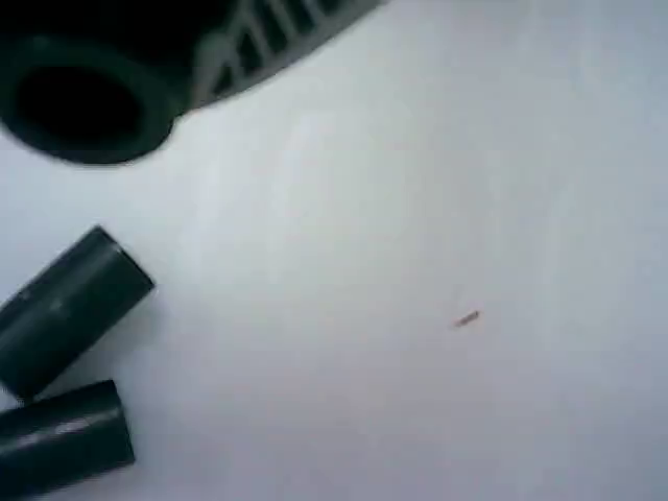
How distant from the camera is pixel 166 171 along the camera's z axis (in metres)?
0.25

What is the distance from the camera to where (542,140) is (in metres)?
0.24

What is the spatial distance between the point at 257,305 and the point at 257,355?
1.04 inches

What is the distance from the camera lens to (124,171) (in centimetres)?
25.0

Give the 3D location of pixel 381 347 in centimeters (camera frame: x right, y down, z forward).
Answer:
(2.8, 5.5, 24.9)

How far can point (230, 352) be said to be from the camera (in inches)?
9.88

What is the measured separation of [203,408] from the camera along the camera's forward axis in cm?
25.1

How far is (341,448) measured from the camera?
0.821 ft

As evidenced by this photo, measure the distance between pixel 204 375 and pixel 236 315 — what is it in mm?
36

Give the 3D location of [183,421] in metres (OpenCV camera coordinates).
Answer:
(-0.076, 0.094, 0.251)

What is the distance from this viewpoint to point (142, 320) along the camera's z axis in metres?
0.25

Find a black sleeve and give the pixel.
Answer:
(78,104)

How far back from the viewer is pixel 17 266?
0.25 m

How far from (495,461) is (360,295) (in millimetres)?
112

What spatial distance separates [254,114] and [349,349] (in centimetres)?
13.3
